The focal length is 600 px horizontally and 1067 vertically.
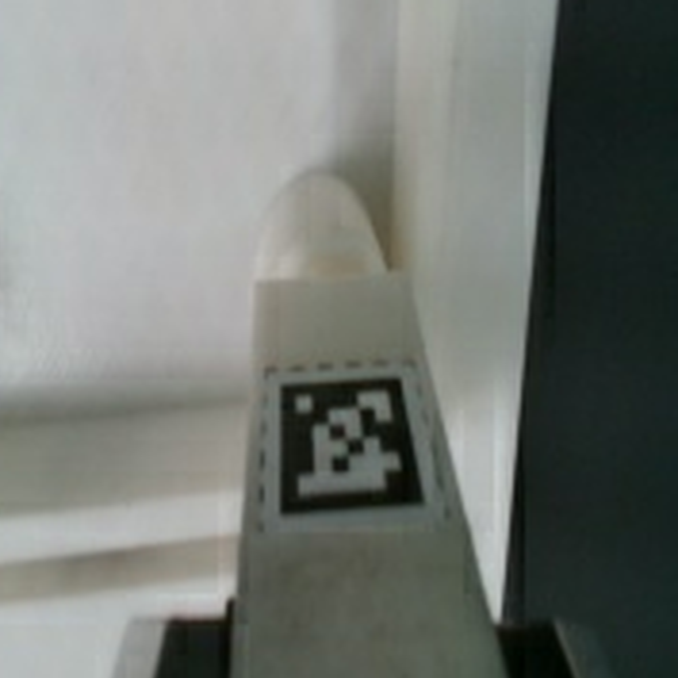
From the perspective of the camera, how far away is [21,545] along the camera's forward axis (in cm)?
13.6

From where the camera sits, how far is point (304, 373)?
93 millimetres

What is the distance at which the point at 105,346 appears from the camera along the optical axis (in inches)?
5.98

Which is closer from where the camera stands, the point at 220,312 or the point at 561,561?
the point at 220,312

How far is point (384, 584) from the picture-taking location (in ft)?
0.232

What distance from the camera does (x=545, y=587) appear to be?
0.639ft

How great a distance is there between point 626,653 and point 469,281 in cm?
11.9

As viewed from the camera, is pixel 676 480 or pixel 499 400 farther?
pixel 676 480

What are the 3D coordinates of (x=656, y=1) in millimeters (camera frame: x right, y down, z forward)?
(80, -48, 155)

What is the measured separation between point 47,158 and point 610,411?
0.159 m

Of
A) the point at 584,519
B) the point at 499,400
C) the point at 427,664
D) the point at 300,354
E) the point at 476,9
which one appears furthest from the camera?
the point at 584,519

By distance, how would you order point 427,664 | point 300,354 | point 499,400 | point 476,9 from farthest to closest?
point 499,400 > point 476,9 > point 300,354 > point 427,664

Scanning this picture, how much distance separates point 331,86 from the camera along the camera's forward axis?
145 millimetres

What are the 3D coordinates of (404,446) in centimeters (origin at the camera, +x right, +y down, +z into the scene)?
(0.9, 0.8, 8.4)

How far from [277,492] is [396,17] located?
87 mm

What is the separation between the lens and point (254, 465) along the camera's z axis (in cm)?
8.1

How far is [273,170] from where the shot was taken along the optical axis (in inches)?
5.83

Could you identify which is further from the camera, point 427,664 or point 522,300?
point 522,300

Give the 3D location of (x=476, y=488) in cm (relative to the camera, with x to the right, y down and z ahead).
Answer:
(3.3, 2.0, 14.7)

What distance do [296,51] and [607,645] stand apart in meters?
0.150

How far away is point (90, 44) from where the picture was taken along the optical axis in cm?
13.6

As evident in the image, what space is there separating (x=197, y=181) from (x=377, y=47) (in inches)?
1.85
